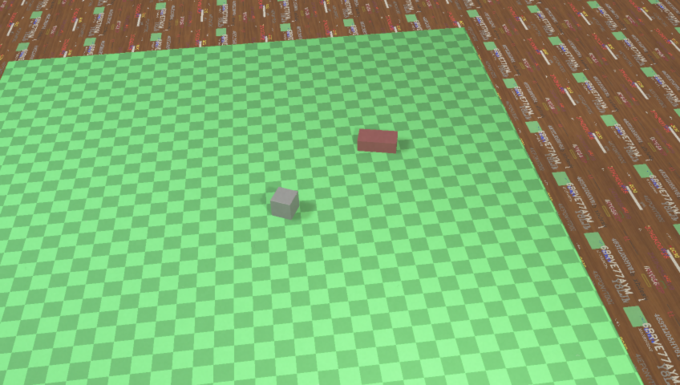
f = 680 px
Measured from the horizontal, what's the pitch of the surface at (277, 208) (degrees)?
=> about 90°
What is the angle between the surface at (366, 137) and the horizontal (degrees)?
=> about 1°
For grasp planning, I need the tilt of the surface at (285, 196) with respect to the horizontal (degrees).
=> about 0°
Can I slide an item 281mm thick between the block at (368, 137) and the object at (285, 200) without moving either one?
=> no
